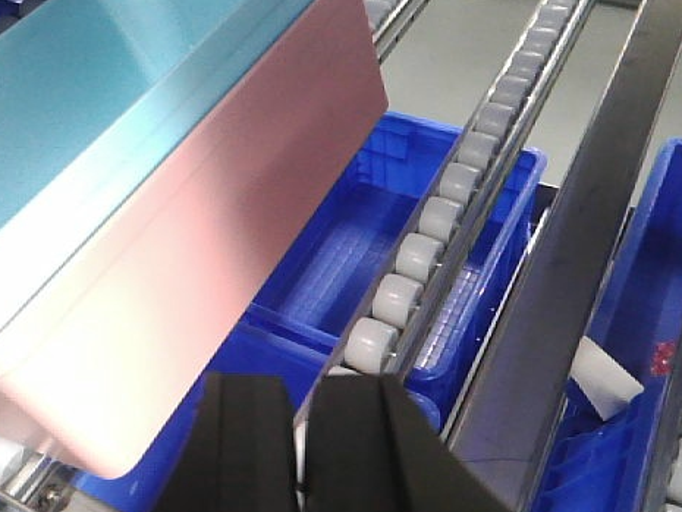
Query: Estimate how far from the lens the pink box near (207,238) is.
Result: approx. 346 mm
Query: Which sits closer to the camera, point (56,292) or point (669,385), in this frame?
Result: point (56,292)
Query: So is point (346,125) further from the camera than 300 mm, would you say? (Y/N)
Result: Y
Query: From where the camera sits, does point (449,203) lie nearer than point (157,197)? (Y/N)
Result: N
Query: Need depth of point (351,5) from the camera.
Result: approx. 416 mm
